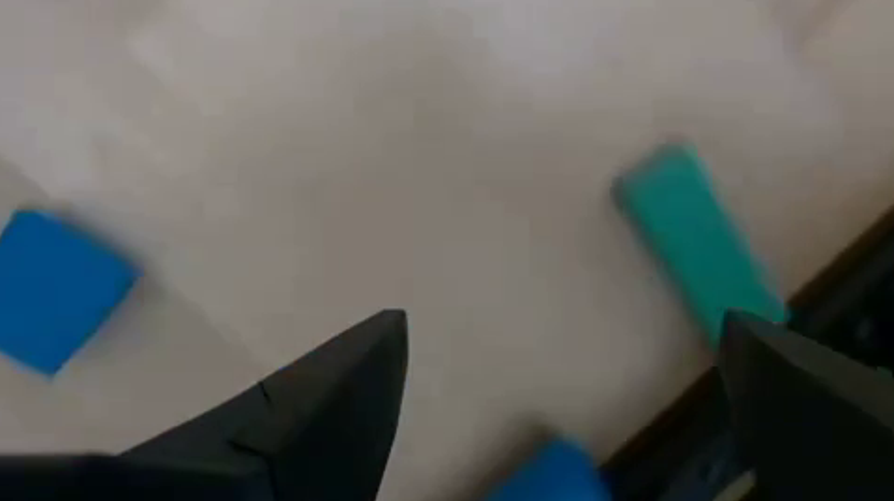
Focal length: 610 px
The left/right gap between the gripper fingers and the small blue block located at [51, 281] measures 127 mm left.
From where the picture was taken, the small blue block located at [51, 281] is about 153 mm away.
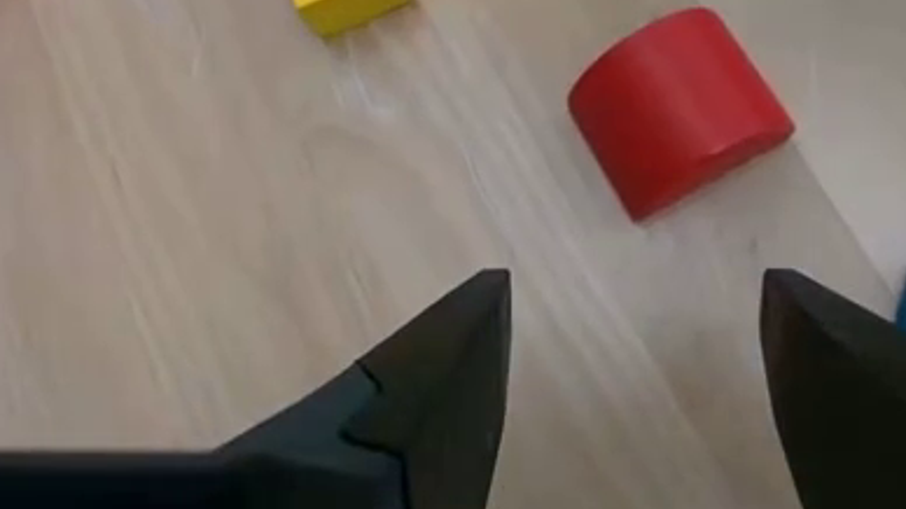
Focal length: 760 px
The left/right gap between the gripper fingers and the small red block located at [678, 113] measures 11 mm right.
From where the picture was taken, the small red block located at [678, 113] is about 141 mm away.
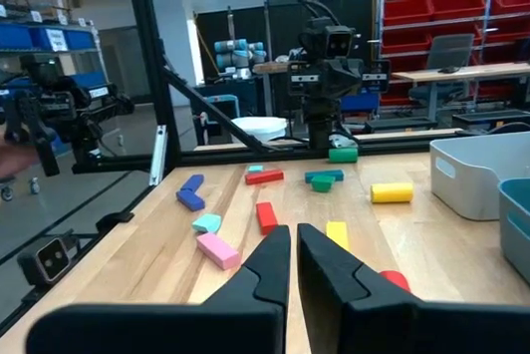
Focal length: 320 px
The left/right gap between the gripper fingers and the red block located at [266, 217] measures 2 mm left.
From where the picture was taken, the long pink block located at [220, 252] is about 403 mm away.
